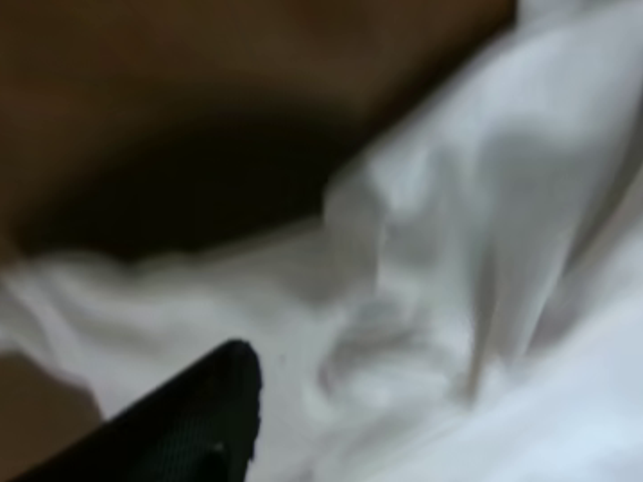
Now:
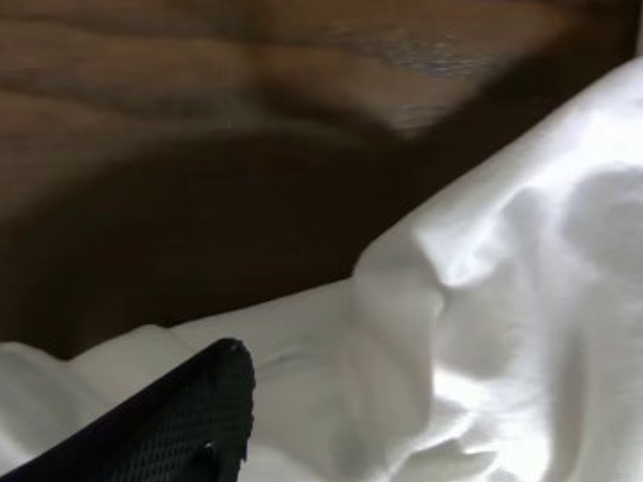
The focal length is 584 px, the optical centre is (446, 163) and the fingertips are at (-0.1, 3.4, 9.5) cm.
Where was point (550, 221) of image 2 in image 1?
[463, 166]
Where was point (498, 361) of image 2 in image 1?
[432, 264]
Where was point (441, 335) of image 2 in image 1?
[389, 246]
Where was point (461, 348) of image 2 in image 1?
[404, 255]
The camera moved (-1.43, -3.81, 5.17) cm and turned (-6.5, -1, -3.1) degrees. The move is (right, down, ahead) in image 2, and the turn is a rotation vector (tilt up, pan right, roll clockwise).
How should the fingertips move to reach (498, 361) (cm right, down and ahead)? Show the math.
In image 1: (432, 264)
Lens distortion: small
With the camera's turn undone = (432, 264) rotated by (6.5, 1, 3.1) degrees = (439, 196)
Shift in y = 196 - 361 = -165 px
Pixels from centre = 196 - 163 = 33 px
Depth = (focal length * move down - pixels from centre * move ahead) / shift = (584 * (-3.81) - 33 * 5.17) / (-165) = (-2225.04 - 170.61) / (-165) = -2395.65 / (-165) = 14.5 cm
Right of the camera = (x - centre x) * depth / focal length = (498 - 446) * 14.5 / 584 = 1.3 cm
Down from the camera = (y - centre y) * depth / focal length = (361 - 163) * 14.5 / 584 = 4.9 cm
Offset = (right, down, depth) - fingertips = (1.3, 4.9, 14.5) - (-0.1, 3.4, 9.5) = (1.4, 1.5, 5.0) cm
If I closed now, would that point be between the fingertips? no
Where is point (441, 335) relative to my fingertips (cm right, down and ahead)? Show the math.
In image 1: (389, 246)
Lens distortion: small
With the camera's turn undone = (389, 246) rotated by (6.5, 1, 3.1) degrees = (397, 176)
Shift in y = 176 - 335 = -159 px
Pixels from centre = 176 - 163 = 13 px
Depth = (focal length * move down - pixels from centre * move ahead) / shift = (584 * (-3.81) - 13 * 5.17) / (-159) = (-2225.04 - 67.21) / (-159) = -2292.25 / (-159) = 14.4 cm
Right of the camera = (x - centre x) * depth / focal length = (441 - 446) * 14.4 / 584 = -0.1 cm
Down from the camera = (y - centre y) * depth / focal length = (335 - 163) * 14.4 / 584 = 4.2 cm
Offset = (right, down, depth) - fingertips = (-0.1, 4.2, 14.4) - (-0.1, 3.4, 9.5) = (0.0, 0.8, 4.9) cm
If I closed now, would that point be between the fingertips? no
